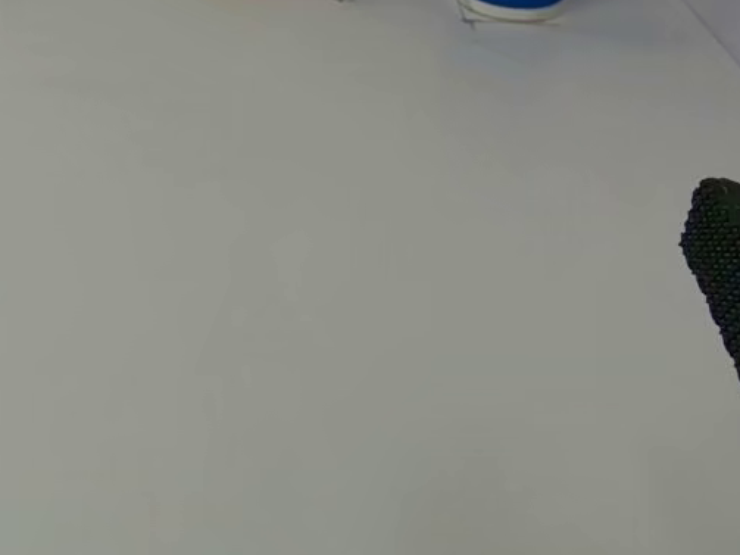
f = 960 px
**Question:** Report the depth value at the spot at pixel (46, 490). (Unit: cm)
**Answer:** 25.3 cm

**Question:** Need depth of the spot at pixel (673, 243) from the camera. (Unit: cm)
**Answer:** 37.8 cm

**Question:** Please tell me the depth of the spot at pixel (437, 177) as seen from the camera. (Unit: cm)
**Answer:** 39.4 cm

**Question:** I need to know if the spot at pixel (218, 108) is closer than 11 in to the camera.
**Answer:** no

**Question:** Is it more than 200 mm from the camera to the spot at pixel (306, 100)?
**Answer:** yes

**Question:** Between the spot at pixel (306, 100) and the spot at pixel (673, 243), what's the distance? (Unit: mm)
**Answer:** 166 mm

